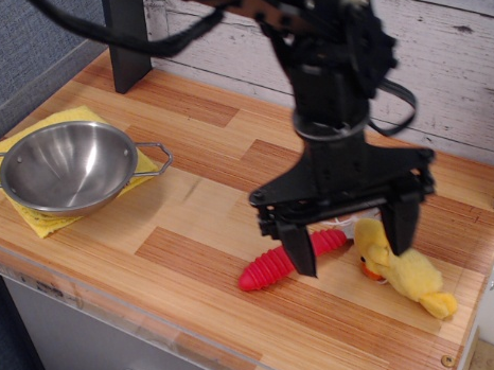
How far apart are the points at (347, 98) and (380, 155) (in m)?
0.066
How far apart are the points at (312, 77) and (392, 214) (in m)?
0.109
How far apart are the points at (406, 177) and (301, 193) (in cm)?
6.0
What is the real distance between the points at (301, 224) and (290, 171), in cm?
3.1
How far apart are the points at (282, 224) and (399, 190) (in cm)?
6.7
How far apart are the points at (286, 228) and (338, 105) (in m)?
0.084
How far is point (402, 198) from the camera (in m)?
0.353
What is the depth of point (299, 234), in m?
0.362
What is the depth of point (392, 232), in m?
0.384
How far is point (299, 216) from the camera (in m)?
0.364
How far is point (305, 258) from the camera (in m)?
0.377
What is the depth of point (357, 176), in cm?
34.1
